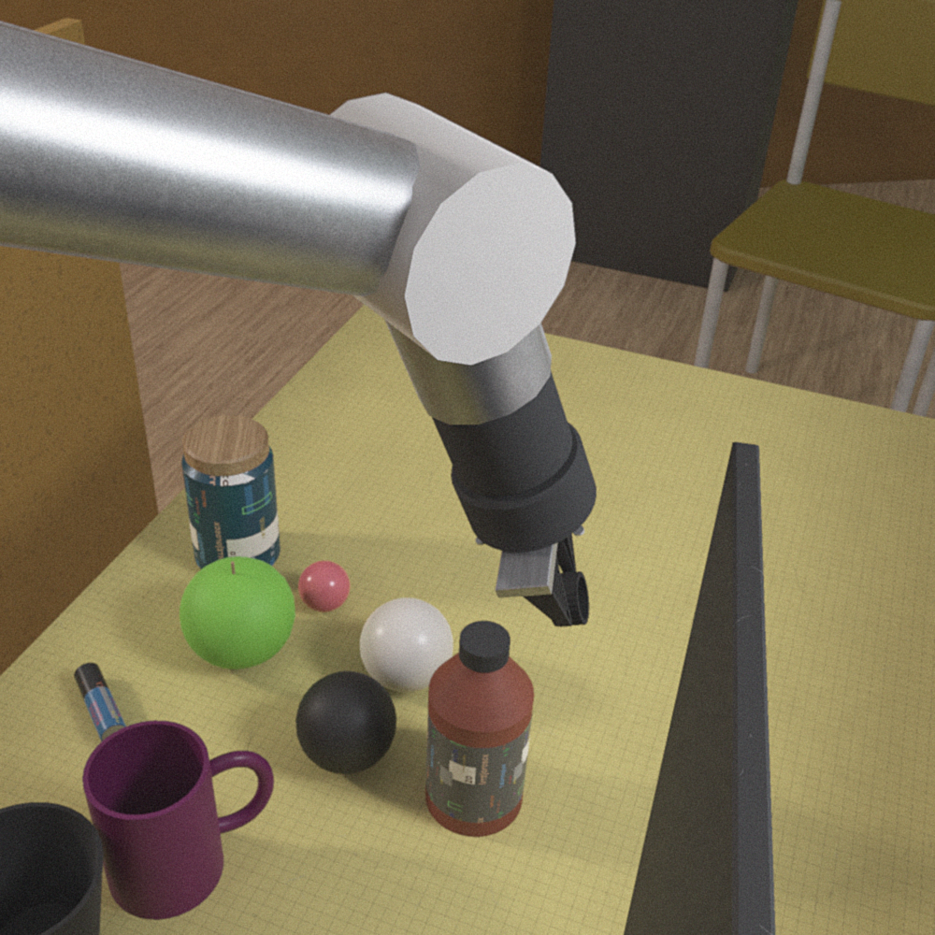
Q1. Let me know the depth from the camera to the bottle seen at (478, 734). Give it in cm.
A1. 65.7 cm

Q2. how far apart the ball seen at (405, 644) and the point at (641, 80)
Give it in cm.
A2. 224.7 cm

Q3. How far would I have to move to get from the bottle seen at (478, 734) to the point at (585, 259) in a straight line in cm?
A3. 248.3 cm

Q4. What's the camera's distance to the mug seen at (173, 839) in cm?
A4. 62.3 cm

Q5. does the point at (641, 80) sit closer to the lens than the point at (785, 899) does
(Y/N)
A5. N

